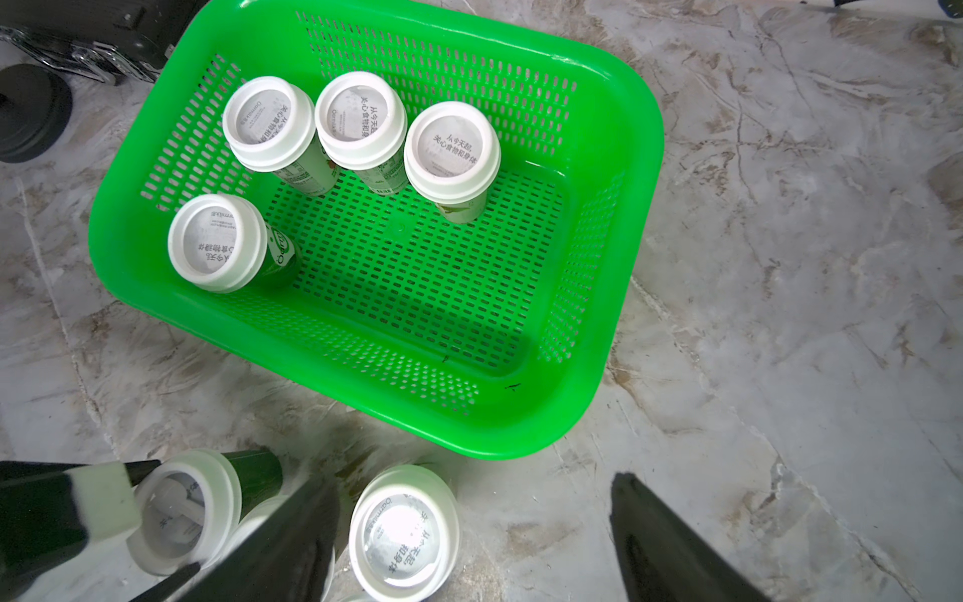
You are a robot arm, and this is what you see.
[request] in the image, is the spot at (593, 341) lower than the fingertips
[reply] no
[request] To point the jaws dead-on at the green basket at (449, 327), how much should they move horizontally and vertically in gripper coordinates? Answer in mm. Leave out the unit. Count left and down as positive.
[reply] [+24, +68]
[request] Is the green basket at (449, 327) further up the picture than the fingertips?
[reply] yes
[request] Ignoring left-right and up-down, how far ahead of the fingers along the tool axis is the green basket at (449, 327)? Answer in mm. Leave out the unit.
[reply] 197
